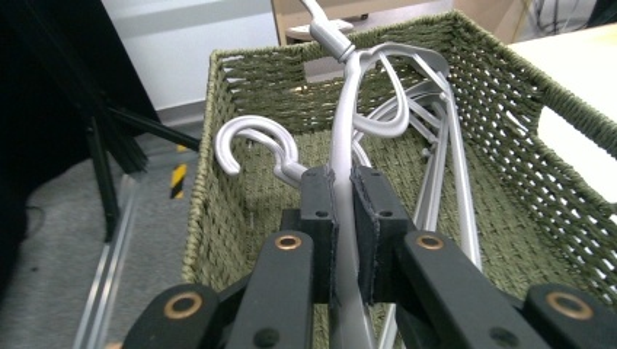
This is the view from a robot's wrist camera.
1. Point (287, 311) nearer to the lens than the green woven basket at (510, 109)?
yes
2. distance camera point (118, 51)
about 1.064 m
3. Estimate the distance that separates point (236, 247) and the green woven basket at (510, 109).
about 0.258 m
4. From where this photo was taken, how far away is point (236, 247)?
about 0.245 m
5. Please report the distance between the lens and point (195, 51).
about 1.321 m
6. Along the viewing direction, how far away is point (72, 140)?
about 1.145 m
7. what is distance of point (185, 50) to the camera
about 1.305 m
8. How far away does point (16, 143) sit from the point where this was shot?
about 1.050 m
